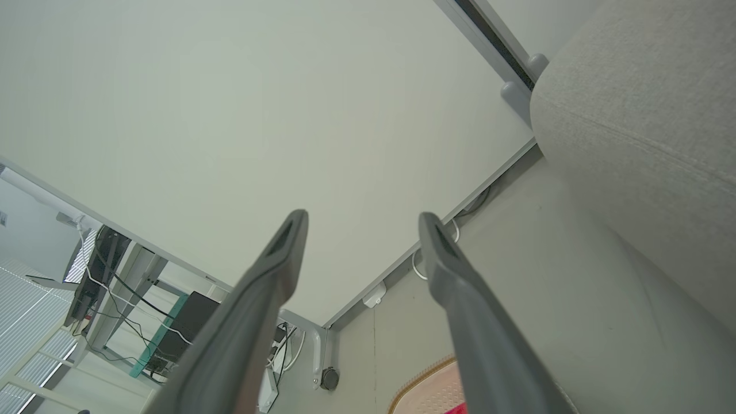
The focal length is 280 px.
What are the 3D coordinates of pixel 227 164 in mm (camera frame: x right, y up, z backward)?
(-360, 106, -726)

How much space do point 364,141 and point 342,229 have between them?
272 millimetres

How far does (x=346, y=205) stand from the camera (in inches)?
31.45

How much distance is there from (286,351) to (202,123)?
1051mm

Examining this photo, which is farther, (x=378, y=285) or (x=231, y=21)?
(x=378, y=285)

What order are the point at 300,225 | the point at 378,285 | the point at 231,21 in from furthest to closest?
the point at 378,285 > the point at 231,21 > the point at 300,225

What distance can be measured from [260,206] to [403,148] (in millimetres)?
425

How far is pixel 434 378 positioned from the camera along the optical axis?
48.3 centimetres

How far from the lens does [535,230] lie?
659 mm

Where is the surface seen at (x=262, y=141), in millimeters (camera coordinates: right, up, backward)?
(-260, 158, -703)

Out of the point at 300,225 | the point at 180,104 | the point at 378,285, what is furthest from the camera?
the point at 378,285

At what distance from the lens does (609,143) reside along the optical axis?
0.851ft

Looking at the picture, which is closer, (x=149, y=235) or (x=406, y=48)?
(x=406, y=48)

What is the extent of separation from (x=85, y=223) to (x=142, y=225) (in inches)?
15.54

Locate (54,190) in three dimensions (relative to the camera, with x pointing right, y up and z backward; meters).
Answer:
(-0.865, 0.041, -0.739)

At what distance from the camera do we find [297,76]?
0.635 metres

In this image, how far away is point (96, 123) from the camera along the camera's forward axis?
0.660m

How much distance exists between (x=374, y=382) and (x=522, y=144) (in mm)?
769

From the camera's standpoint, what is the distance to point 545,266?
1.933 ft

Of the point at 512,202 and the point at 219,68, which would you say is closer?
the point at 219,68

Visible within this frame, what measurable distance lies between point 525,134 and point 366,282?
0.642 m

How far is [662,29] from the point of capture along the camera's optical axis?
23.5 centimetres

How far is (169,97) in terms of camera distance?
0.642 meters
